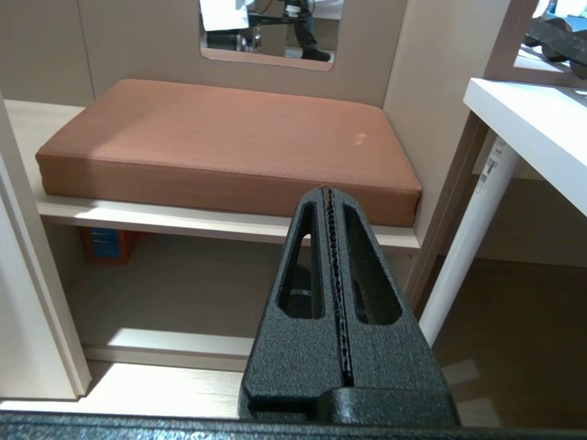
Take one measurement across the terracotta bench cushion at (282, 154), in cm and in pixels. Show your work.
Physical span ≈ 65.6 cm
Endpoints: (56, 133), (411, 166)
Span in pixels = √((411 - 56)² + (166 - 133)²) = 357 px
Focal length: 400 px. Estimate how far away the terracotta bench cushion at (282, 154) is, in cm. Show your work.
Distance from the camera = focal length · physical span / span in pixels = 400 · 65.6 / 357 = 73.5 cm
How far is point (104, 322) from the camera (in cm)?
91.6
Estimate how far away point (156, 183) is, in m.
0.69
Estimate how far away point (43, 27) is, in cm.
94.0
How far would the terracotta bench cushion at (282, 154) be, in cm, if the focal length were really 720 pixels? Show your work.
Distance from the camera = focal length · physical span / span in pixels = 720 · 65.6 / 357 = 132.3 cm
